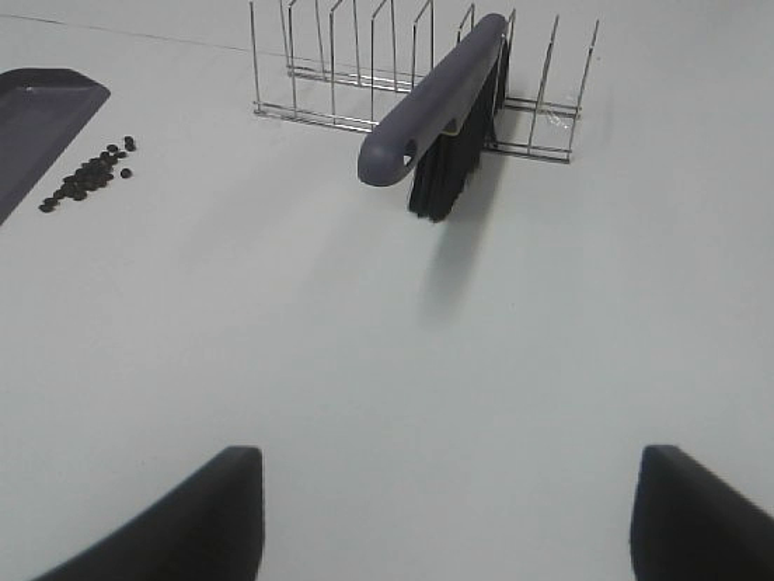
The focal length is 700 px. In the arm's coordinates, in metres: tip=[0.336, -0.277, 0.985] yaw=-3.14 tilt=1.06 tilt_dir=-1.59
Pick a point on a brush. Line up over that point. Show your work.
Brush: pixel (440, 112)
Spot straight below the gripper: below the picture
Gap right in the picture ≈ 0.008 m
Gap up in the picture ≈ 0.339 m
Picture right, in the arm's axes = (cos(yaw), sin(yaw)) = (cos(-3.14), sin(-3.14)) = (-1.000, -0.002)
Picture up, in the arm's axes = (-sin(yaw), cos(yaw)) = (0.002, -1.000)
Move = gap right × picture right + gap up × picture up = 0.008 × (-1.000, -0.002) + 0.339 × (0.002, -1.000) = (-0.007, -0.339) m
Target = tip + move = (0.336, -0.277) + (-0.007, -0.339) = (0.329, -0.616) m
Length of the move = √((-0.007)² + (-0.339)²) = 0.339 m
Lined up already (within 0.02 m)? 0.339 ≥ 0.02, so no
